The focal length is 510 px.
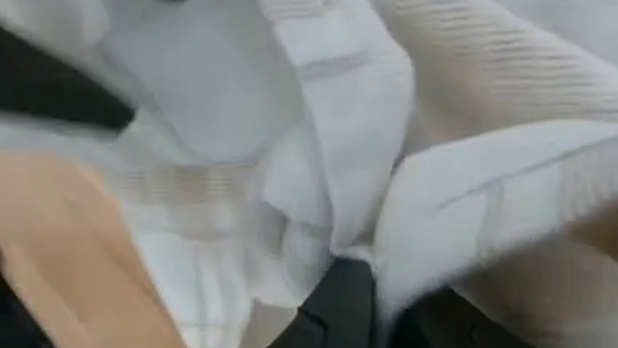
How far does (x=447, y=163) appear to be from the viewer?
3.84 inches

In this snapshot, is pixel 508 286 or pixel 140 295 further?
pixel 140 295

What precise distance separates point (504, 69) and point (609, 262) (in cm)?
4.8

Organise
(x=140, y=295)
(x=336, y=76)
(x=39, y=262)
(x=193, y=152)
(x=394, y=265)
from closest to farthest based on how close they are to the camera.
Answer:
(x=394, y=265) < (x=336, y=76) < (x=193, y=152) < (x=140, y=295) < (x=39, y=262)

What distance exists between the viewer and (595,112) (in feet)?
0.323

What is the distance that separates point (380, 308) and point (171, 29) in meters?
0.100

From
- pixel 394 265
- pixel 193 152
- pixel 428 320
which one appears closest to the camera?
pixel 428 320

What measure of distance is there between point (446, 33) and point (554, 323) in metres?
0.069

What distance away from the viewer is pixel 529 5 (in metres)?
0.107

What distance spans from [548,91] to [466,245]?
0.127 ft

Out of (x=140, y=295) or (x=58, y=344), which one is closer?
(x=140, y=295)

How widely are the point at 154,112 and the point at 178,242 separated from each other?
54mm

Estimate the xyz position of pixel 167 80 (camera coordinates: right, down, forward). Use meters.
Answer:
(-0.041, -0.027, 0.150)

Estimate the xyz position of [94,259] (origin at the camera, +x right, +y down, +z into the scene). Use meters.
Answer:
(-0.112, 0.045, 0.270)

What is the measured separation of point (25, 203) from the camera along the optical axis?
0.313 metres

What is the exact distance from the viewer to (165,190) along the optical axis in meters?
0.178

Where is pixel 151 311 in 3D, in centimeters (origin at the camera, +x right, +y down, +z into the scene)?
(-7.4, 6.5, 24.3)

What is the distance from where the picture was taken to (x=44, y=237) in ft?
1.003

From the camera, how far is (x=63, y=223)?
0.285 metres

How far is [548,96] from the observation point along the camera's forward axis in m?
0.104

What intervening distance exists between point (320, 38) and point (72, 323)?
266mm

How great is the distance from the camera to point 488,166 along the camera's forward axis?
0.309 ft

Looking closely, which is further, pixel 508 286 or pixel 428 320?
pixel 508 286
